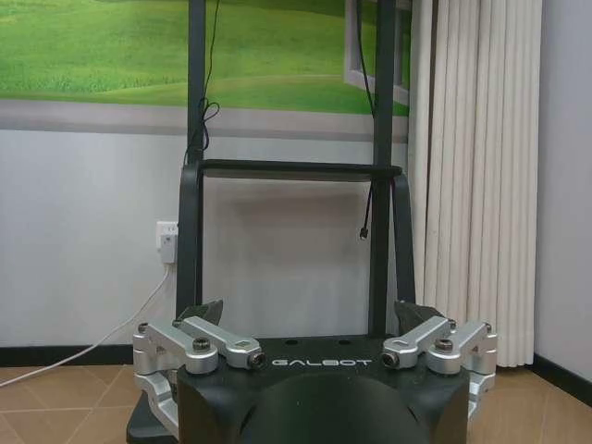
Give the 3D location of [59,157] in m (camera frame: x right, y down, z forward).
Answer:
(-0.664, -0.195, 1.031)

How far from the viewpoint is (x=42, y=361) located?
1.048 m

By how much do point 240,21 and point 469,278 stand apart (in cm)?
100.4

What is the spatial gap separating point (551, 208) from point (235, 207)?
914 mm

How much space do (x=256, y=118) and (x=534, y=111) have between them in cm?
80.1

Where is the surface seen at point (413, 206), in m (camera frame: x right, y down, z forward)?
(0.348, -0.054, 1.029)

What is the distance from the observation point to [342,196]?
112.6cm

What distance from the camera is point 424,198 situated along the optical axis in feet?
3.345

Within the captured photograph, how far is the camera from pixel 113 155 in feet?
3.433

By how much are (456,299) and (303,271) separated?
44.9 cm

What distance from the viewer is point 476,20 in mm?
1004

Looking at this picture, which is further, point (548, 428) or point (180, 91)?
point (180, 91)

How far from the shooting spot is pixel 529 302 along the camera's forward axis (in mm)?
1056

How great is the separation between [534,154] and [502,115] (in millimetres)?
147

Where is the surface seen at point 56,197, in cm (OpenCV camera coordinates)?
(-67.6, -8.2, 103.7)

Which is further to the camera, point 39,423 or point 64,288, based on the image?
point 64,288

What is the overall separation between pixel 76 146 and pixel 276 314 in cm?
76.7

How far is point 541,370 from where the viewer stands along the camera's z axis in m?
1.055

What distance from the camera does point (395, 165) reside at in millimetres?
1125

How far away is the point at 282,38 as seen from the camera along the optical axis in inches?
42.34

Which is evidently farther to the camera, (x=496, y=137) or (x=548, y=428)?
(x=496, y=137)
